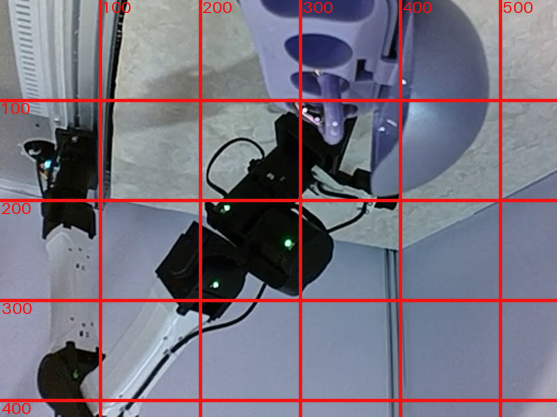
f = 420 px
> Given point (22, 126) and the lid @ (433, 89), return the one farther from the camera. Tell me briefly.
Point (22, 126).
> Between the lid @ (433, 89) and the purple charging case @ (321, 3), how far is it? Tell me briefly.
Around 2.4 centimeters, point to point.
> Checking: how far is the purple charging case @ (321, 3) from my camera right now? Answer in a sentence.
I'd estimate 6.6 centimeters.
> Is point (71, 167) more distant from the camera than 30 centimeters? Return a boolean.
True
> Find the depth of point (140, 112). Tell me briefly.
Close to 56.3 centimeters.
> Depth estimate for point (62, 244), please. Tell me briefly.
Looks like 56.0 centimeters.
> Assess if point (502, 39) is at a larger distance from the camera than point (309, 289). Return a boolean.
False
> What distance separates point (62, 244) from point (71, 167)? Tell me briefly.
Looks like 14.1 centimeters.
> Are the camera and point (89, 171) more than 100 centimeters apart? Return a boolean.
False
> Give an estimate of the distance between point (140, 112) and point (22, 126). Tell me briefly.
About 22.1 centimeters.
